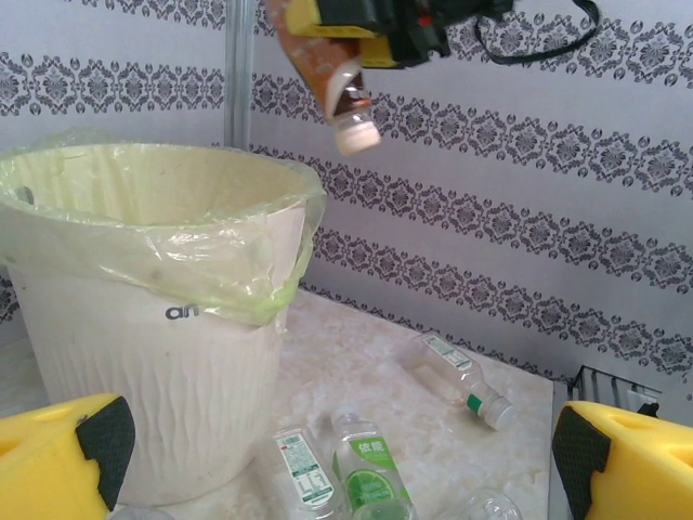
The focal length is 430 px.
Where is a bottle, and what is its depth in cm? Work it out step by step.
Location: (364, 466)
Endpoints: (340, 478), (391, 456)
Apparent size = sqrt((391 - 340)^2 + (478 - 456)^2) = 56 px
Actual size: about 5.6 cm
Distance = focal length * actual size / apparent size = 430 * 5.6 / 56 = 43.0 cm
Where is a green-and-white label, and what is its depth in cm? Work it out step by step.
Location: (311, 482)
Endpoints: (291, 476), (317, 463)
Apparent size = sqrt((317 - 291)^2 + (476 - 463)^2) = 29 px
Actual size: about 2.8 cm
Distance = focal length * actual size / apparent size = 430 * 2.8 / 29 = 41.5 cm
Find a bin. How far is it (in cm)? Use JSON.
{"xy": [155, 259], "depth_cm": 28.1}
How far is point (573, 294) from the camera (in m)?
0.683
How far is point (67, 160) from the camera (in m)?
0.433
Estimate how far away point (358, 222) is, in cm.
81.9
